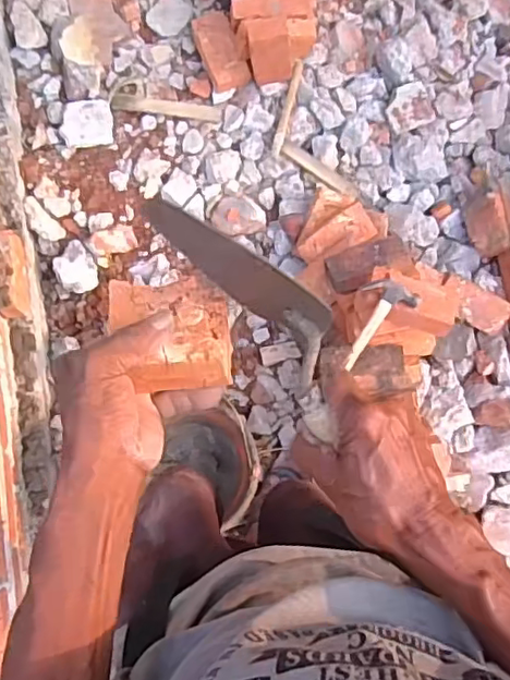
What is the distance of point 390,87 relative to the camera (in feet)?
4.54

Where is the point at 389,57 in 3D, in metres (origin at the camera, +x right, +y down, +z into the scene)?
(0.292, -0.614, 1.365)

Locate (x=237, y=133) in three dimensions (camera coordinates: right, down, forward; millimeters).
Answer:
(-39, -451, 1371)

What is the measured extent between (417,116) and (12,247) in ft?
2.93

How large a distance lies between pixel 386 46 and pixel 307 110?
0.22 m

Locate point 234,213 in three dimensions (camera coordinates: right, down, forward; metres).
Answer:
(-0.042, -0.265, 1.308)

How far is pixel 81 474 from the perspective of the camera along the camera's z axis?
37.4 cm

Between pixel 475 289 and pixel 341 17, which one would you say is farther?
pixel 341 17

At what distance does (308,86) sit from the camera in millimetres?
1374

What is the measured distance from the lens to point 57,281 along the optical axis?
1.34 m

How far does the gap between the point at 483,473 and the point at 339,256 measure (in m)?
0.55

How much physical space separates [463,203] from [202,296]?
41.12 inches

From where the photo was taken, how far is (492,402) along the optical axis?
50.53 inches

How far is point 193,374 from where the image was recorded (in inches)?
16.56

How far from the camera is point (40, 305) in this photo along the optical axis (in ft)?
4.33

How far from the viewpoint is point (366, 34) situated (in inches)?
56.11

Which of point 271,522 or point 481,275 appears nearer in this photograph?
point 271,522

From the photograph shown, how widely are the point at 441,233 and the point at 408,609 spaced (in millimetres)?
1089

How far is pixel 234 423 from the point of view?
3.769ft

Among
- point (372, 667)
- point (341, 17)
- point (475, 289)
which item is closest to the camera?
point (372, 667)

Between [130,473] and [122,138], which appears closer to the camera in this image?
[130,473]

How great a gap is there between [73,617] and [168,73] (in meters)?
1.28

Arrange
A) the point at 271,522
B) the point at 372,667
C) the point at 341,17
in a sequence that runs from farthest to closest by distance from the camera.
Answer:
the point at 341,17
the point at 271,522
the point at 372,667
